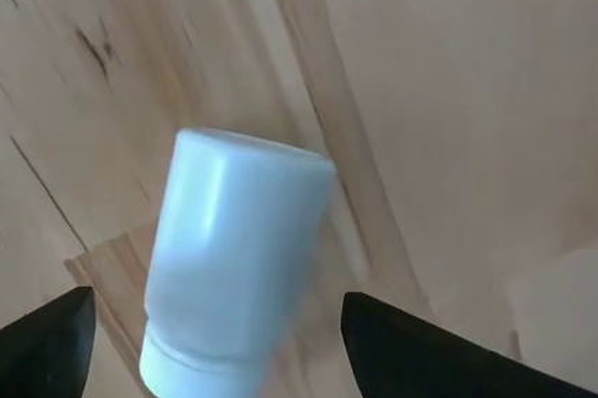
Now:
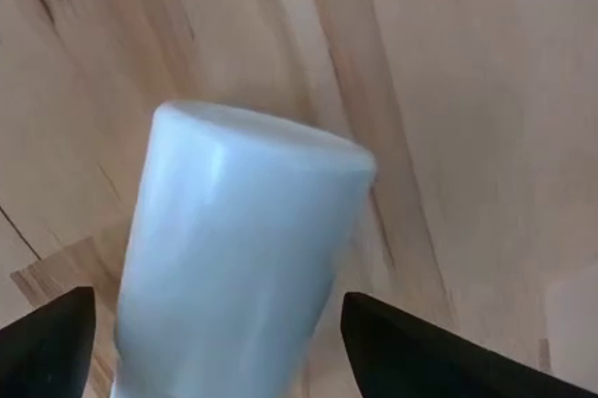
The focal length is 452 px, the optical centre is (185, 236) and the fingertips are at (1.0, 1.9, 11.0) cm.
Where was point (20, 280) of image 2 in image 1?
[70, 265]
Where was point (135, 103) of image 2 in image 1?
[162, 129]
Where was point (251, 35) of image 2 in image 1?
[248, 78]
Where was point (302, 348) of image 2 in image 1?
[290, 311]
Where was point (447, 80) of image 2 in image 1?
[404, 109]
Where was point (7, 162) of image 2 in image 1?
[67, 174]
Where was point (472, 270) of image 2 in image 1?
[441, 266]
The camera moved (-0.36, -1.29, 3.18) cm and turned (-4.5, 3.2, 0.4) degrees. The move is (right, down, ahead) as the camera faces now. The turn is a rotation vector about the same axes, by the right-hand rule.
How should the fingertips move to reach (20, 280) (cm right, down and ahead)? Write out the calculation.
In image 1: (70, 265)
Lens distortion: small
Without the rotation = (70, 265) rotated by (4.5, -3.2, -0.4) degrees = (43, 231)
Shift in y = 231 - 280 = -49 px
Pixels from centre = 231 - 236 = -5 px
Depth = (focal length * move down - pixels from centre * move ahead) / shift = (452 * (-1.29) - (-5) * 3.18) / (-49) = (-583.08 - (-15.9)) / (-49) = -567.18 / (-49) = 11.6 cm
Right of the camera = (x - centre x) * depth / focal length = (20 - 185) * 11.6 / 452 = -4.2 cm
Down from the camera = (y - centre y) * depth / focal length = (280 - 236) * 11.6 / 452 = 1.1 cm
Offset = (right, down, depth) - fingertips = (-4.2, 1.1, 11.6) - (1.0, 1.9, 11.0) = (-5.2, -0.8, 0.6) cm
Between the fingers? no
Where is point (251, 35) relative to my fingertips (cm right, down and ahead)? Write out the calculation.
In image 1: (248, 78)
Lens distortion: small
Without the rotation = (248, 78) rotated by (4.5, -3.2, -0.4) degrees = (223, 38)
Shift in x = 223 - 251 = -28 px
Pixels from centre = 223 - 185 = 38 px
Depth = (focal length * move right - pixels from centre * move ahead) / shift = (452 * (-0.36) - 38 * 3.18) / (-28) = (-162.72 - 120.84) / (-28) = -283.56 / (-28) = 10.1 cm
Right of the camera = (x - centre x) * depth / focal length = (251 - 185) * 10.1 / 452 = 1.5 cm
Down from the camera = (y - centre y) * depth / focal length = (35 - 236) * 10.1 / 452 = -4.5 cm
Offset = (right, down, depth) - fingertips = (1.5, -4.5, 10.1) - (1.0, 1.9, 11.0) = (0.5, -6.4, -0.9) cm
Between the fingers? no
